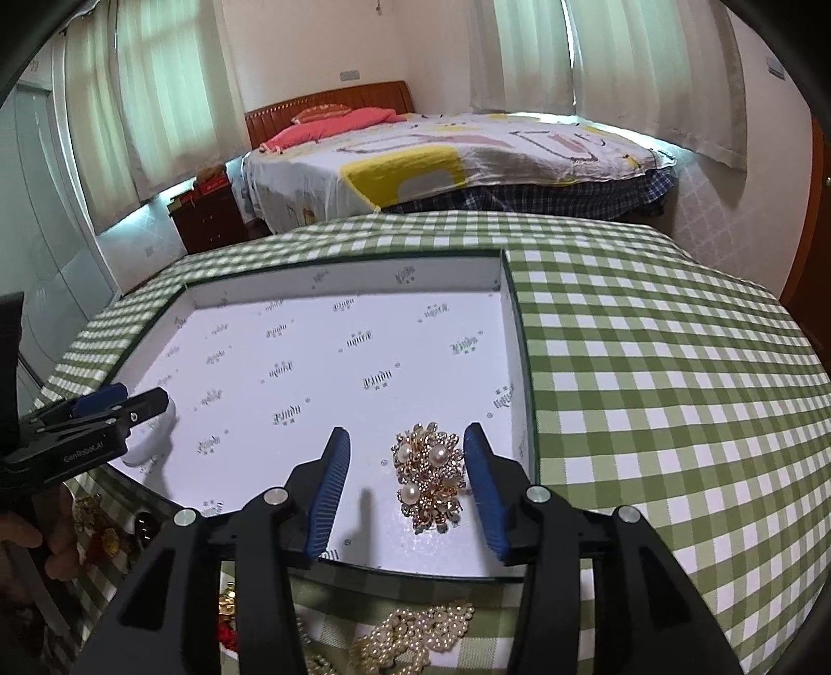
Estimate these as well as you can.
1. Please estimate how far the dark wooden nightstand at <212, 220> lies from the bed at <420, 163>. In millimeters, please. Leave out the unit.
1863
